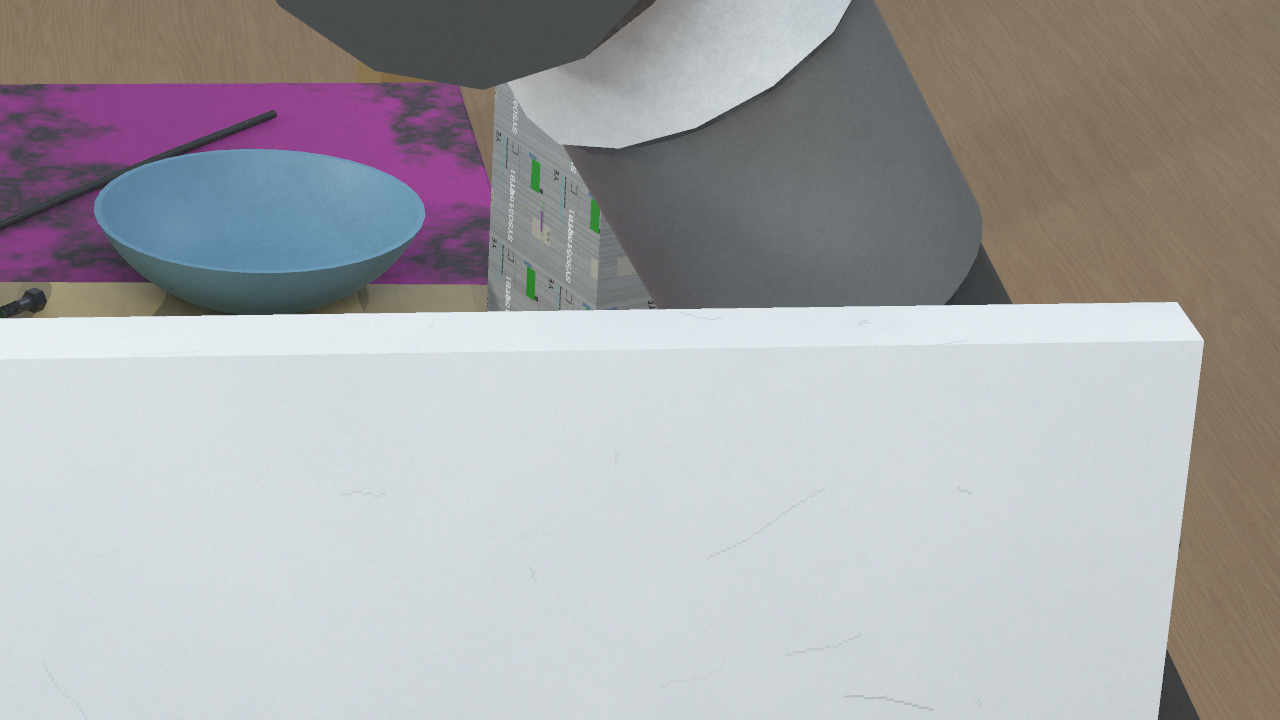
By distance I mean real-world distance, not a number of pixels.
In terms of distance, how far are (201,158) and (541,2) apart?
1.071 metres

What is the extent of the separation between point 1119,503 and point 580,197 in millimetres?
852

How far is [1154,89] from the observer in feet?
12.872

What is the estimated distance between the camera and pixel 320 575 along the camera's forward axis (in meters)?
0.788

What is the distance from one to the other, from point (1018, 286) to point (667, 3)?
2.676 meters

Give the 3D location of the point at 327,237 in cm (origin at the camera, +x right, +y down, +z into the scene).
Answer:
(-14.5, -5.7, 178.7)

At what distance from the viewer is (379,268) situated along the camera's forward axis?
5.608 feet

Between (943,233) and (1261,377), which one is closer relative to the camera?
(943,233)

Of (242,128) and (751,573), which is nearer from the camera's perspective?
(751,573)

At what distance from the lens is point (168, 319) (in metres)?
0.779

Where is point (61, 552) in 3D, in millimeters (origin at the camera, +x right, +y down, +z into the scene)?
(-117, 39, 777)

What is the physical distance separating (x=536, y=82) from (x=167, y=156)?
1.111 metres

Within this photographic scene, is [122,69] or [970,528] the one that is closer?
[970,528]

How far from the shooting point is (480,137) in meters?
3.699

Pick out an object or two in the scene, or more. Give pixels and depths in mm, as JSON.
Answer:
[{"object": "bolt", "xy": [26, 303], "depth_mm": 1707}]

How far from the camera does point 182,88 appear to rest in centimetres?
198.7

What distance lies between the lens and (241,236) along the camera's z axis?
1.790 metres

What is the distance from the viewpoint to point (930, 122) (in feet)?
2.737
